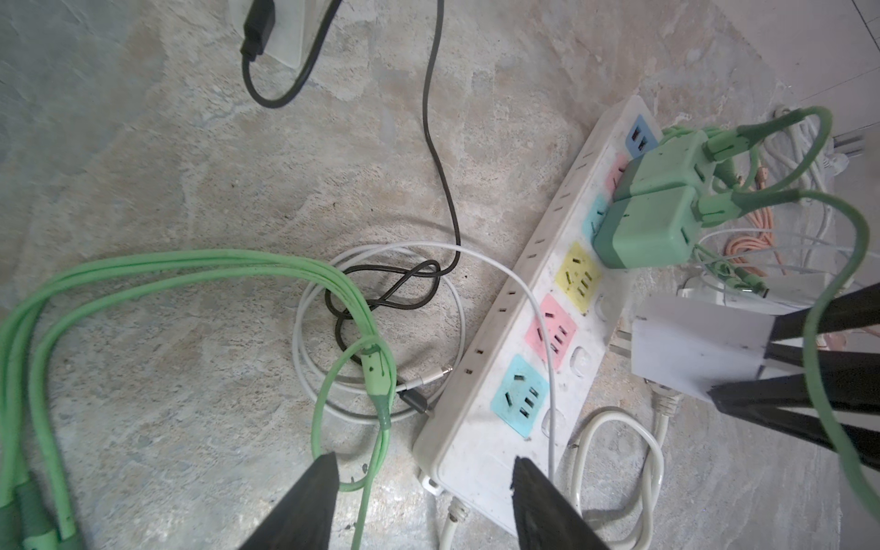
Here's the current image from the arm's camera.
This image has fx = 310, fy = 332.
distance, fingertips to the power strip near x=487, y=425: 0.087 m
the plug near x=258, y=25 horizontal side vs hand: left
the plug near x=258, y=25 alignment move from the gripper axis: left by 0.067 m, up by 0.123 m
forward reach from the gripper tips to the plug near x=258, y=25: 0.099 m
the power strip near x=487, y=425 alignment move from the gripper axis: right by 0.036 m, down by 0.051 m
